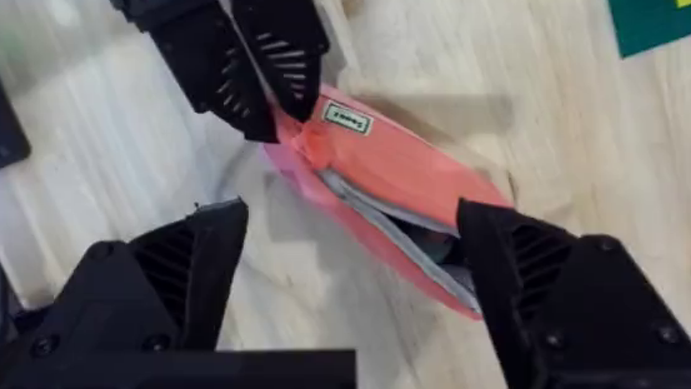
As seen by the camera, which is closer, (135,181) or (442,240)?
(442,240)

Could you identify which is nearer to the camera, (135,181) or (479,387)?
(135,181)

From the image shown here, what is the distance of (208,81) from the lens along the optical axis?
25.5 centimetres

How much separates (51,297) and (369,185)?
0.320 metres

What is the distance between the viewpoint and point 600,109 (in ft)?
1.234

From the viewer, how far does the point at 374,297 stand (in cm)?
41.3

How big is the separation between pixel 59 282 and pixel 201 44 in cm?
29.5

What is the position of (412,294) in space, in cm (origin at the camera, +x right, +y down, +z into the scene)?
(6.0, 9.0, 41.2)

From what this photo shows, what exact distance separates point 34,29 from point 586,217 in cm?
48.8

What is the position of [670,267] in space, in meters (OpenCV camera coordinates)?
(0.287, 0.064, 0.404)

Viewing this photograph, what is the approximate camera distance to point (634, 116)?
377 millimetres

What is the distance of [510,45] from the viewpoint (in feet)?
1.203

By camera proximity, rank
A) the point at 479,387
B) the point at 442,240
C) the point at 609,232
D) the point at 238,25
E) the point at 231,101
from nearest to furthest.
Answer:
1. the point at 238,25
2. the point at 231,101
3. the point at 442,240
4. the point at 609,232
5. the point at 479,387

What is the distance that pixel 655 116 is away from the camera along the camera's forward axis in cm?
37.7

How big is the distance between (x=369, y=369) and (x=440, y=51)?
0.290 metres

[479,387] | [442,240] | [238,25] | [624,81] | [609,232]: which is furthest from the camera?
[479,387]

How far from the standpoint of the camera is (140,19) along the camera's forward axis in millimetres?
219

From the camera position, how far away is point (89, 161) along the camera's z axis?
0.391 m

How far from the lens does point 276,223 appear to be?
0.400 meters

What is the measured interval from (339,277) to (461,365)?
0.142 m

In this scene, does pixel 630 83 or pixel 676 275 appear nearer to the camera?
pixel 630 83

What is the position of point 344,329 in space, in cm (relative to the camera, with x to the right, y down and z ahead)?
(-0.1, 12.3, 42.0)

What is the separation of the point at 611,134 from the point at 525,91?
8.2 cm
